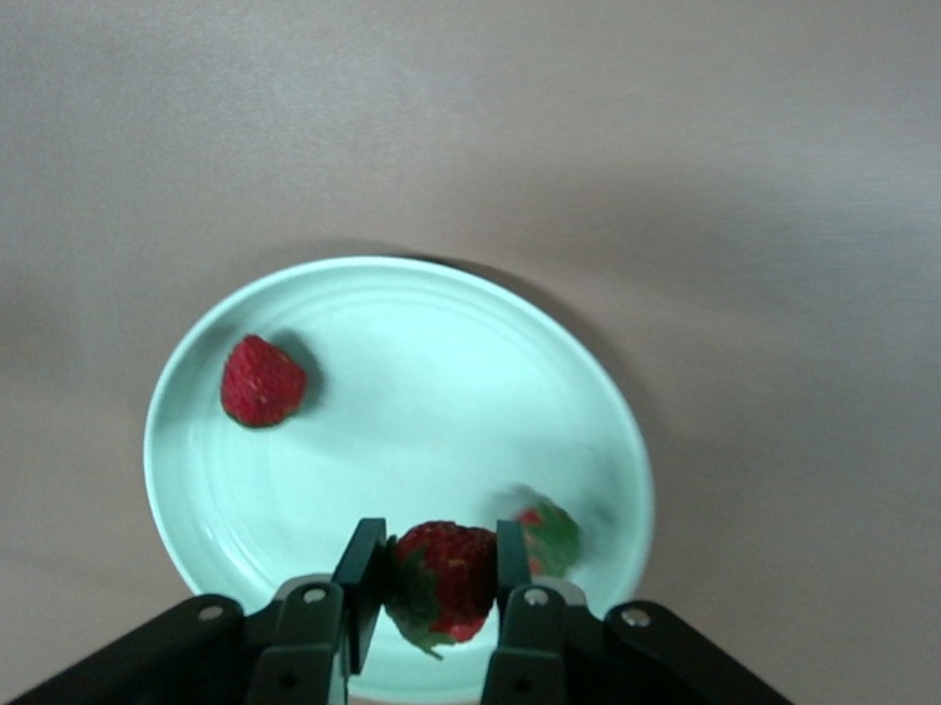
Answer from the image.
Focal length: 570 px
The red strawberry located at x=262, y=382 is approximately 30 mm in width.
From the lens, the red strawberry located at x=262, y=382 is about 204 mm away.
The depth of the plate is 220 mm.
